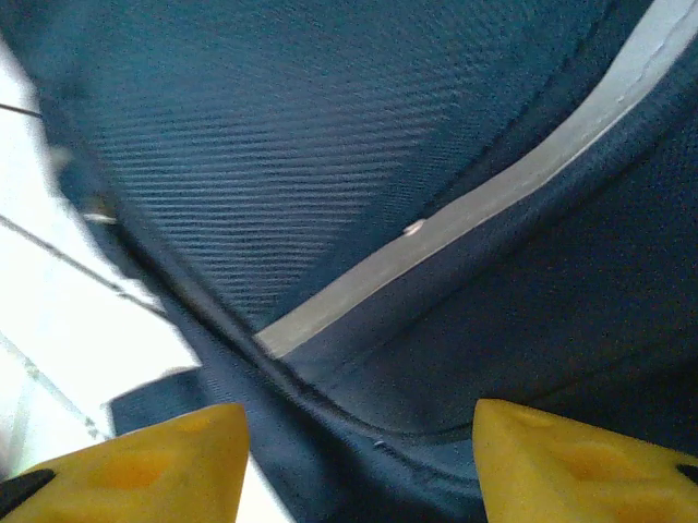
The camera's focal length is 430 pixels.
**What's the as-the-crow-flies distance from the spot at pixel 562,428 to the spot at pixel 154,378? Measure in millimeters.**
245

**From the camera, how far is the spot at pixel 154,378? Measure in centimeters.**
26.0

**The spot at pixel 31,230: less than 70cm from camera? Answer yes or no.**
Yes.

